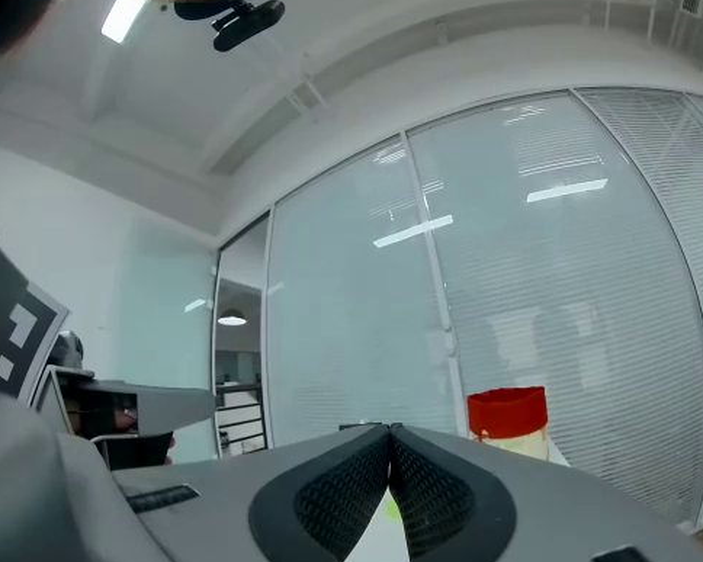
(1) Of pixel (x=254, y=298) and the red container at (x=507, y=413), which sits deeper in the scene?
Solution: pixel (x=254, y=298)
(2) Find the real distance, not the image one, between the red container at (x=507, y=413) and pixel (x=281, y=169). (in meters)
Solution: ~2.23 m
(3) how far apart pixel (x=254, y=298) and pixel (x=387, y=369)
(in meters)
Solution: ~2.09 m
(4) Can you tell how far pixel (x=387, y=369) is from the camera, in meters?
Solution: ~0.83 m
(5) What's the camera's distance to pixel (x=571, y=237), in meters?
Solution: ~0.56 m
